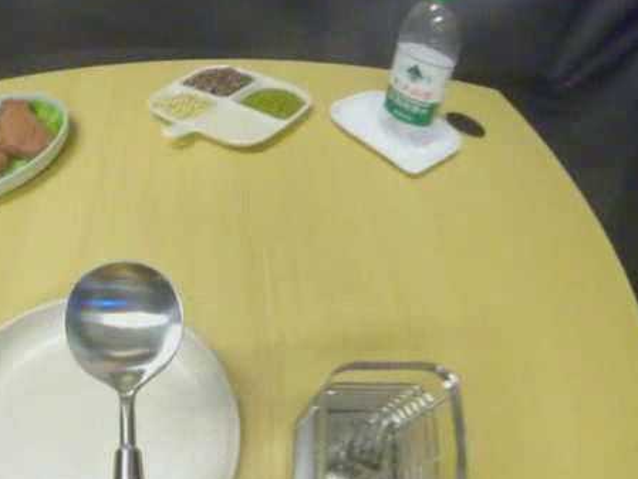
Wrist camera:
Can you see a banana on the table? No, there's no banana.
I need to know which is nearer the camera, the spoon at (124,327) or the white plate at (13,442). the spoon
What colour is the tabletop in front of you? The tabletop is yellow.
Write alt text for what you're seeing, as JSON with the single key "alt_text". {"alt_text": "A yellow table with a metal ladle over a white plate, a wire basket, a divided dish of beans and grains, and a plastic bottle on a white tray."}
